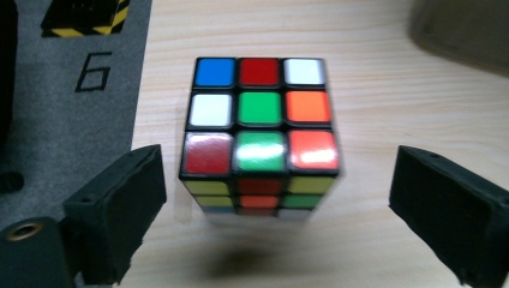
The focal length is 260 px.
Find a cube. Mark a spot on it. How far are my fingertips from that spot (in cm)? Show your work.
Where the fingertips would meet: at (278, 158), depth: about 11.2 cm
Cube: at (261, 165), depth: about 8.7 cm
Forward = object depth - fingertip depth = 8.7 - 11.2 = -2.5 cm
Right of the fingertips: about -0.8 cm
Down from the fingertips: about 0.1 cm
Total distance = sqrt(forward^2 + right^2 + down^2) = sqrt((-2.5)^2 + (-0.8)^2 + 0.1^2) = 2.6 cm
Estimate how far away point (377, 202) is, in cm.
14.0
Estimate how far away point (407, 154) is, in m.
0.084
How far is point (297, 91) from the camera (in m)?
0.102
